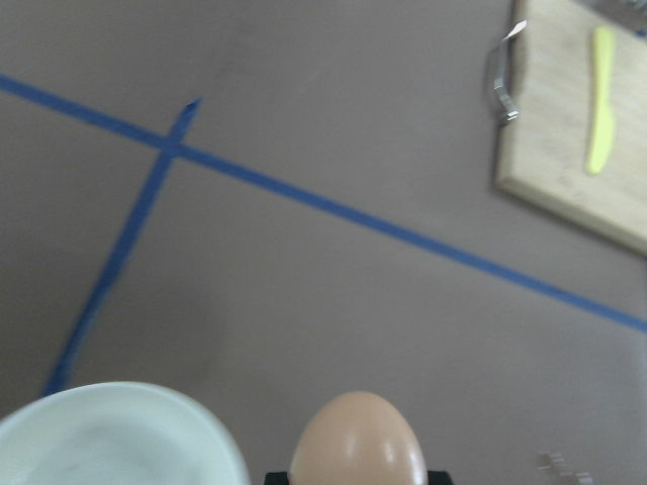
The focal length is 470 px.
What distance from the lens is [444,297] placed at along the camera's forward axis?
383mm

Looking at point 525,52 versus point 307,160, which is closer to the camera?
point 307,160

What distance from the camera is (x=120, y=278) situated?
0.949 ft

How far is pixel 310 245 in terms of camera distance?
0.352 m

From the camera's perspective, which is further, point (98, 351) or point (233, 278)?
point (233, 278)

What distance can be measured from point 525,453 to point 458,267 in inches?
6.02

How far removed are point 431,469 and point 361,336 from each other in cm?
10.2

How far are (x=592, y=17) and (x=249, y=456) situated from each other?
54.3 centimetres

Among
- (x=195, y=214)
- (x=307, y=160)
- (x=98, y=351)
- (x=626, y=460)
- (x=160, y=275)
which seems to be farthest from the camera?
(x=626, y=460)

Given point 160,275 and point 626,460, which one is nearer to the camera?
point 160,275

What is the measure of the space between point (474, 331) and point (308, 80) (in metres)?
0.253

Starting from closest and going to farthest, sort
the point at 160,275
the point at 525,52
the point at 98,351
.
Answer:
the point at 98,351 → the point at 160,275 → the point at 525,52

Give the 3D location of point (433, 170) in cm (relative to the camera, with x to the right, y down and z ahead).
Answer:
(9.6, -6.6, 41.3)

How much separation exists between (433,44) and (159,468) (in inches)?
17.08

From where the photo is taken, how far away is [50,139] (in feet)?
0.994

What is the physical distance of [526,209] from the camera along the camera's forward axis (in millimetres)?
437

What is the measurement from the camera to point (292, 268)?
0.339 metres

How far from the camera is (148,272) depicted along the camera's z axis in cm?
29.7

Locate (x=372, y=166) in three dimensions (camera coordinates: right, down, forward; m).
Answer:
(0.041, -0.067, 0.395)

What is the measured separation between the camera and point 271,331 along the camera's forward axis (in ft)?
1.038

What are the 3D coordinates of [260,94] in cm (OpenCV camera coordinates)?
(-5.2, -12.2, 38.2)

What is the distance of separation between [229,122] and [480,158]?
0.232 metres

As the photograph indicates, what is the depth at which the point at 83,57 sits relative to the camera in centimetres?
33.3
